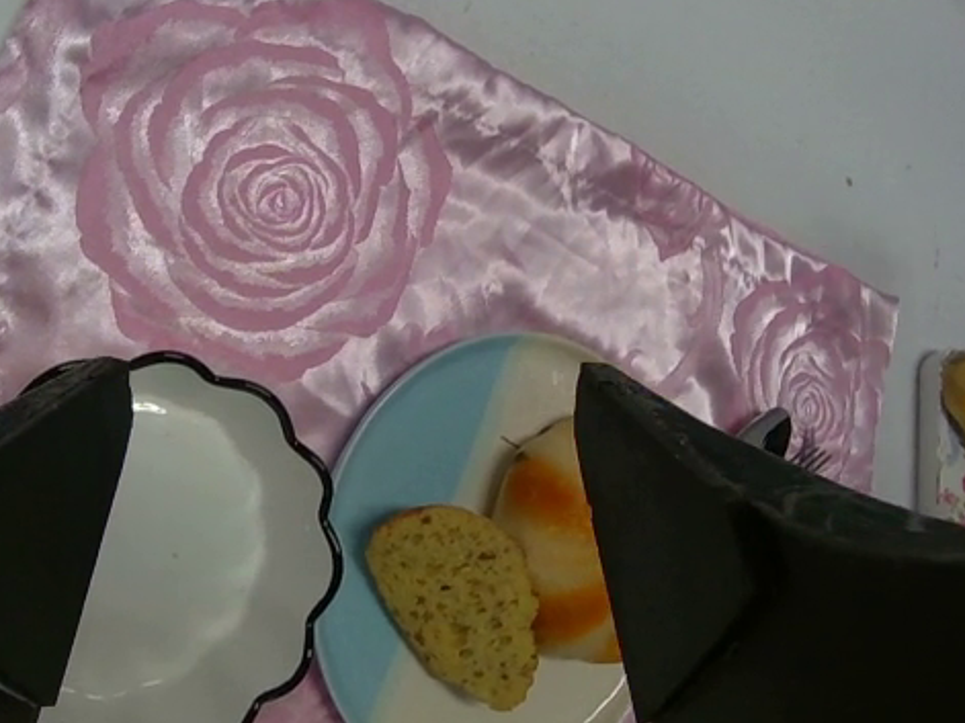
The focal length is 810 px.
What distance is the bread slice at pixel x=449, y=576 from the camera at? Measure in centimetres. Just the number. 32.2
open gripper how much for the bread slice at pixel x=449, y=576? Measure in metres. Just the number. 0.059
